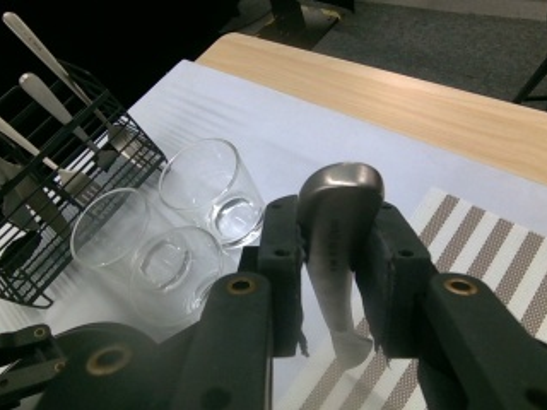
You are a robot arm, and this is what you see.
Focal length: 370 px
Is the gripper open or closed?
Closed around an object

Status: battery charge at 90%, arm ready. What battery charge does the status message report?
The battery charge is reported as 90%.

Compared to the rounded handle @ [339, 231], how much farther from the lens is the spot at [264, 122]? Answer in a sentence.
Compared with the rounded handle @ [339, 231], the spot at [264, 122] is farther from the lens by 34.8 centimetres.

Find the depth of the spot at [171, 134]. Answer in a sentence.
Along the camera's viewing axis, the spot at [171, 134] is 48.1 centimetres out.

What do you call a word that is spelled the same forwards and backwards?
A word that reads the same in both directions is called a palindrome.

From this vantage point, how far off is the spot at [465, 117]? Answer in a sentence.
The camera is separated from the spot at [465, 117] by 37.3 centimetres.

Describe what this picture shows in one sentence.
A black gripper holds a metal utensil by its handle over a table with clear glasses, a black wire basket of cutlery and a striped mat.

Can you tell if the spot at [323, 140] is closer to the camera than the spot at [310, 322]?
No.

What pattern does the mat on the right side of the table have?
Stripes

